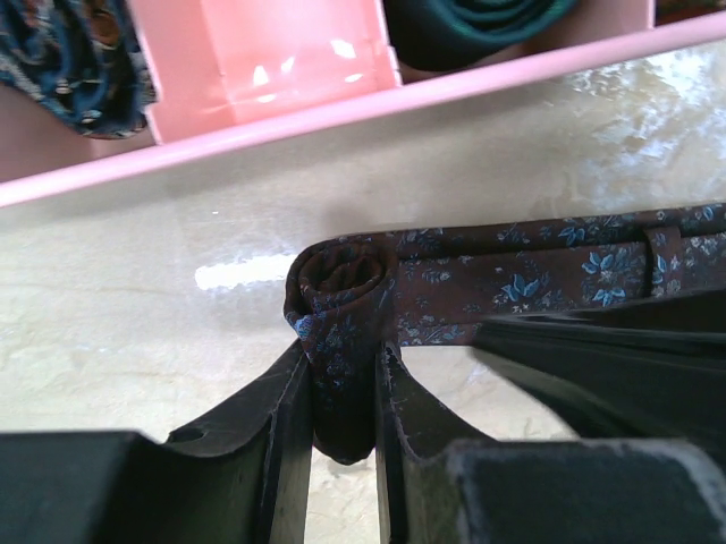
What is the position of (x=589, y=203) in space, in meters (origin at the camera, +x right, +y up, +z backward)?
(0.096, 0.032, -0.193)

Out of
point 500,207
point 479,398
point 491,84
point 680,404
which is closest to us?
point 680,404

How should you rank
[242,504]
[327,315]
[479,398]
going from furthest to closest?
[479,398] → [327,315] → [242,504]

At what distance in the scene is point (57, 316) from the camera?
204 millimetres

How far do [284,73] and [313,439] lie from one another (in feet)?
0.442

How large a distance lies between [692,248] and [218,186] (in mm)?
199

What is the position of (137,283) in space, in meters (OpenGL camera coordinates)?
(-0.106, -0.004, -0.200)

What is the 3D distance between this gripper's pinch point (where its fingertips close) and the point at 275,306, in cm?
6.8

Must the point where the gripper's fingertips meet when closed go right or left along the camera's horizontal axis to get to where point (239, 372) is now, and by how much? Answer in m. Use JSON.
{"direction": "left", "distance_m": 0.056}

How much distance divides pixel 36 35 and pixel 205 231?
0.305ft

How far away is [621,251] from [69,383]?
0.856ft

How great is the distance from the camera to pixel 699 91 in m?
0.179

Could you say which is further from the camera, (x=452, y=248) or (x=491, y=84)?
(x=452, y=248)

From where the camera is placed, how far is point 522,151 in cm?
18.5

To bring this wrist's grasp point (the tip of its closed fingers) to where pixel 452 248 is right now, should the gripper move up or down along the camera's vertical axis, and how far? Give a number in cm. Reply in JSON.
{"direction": "up", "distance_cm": 3.6}

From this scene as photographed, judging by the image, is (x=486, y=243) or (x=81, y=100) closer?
(x=81, y=100)

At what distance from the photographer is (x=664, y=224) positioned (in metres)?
0.185

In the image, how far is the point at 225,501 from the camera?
0.051m

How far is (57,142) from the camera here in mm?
157

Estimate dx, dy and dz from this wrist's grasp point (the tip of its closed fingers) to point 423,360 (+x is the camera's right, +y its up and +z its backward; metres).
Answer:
(0.034, -0.017, -0.068)

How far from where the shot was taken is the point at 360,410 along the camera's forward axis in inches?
5.02

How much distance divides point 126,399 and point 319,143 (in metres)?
0.159

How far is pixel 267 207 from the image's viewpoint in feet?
0.624

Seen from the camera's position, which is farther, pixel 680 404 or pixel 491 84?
pixel 491 84

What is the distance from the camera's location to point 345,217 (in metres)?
0.193

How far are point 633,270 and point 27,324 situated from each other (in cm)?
27.1

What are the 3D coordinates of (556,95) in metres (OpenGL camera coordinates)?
(0.076, 0.073, -0.178)
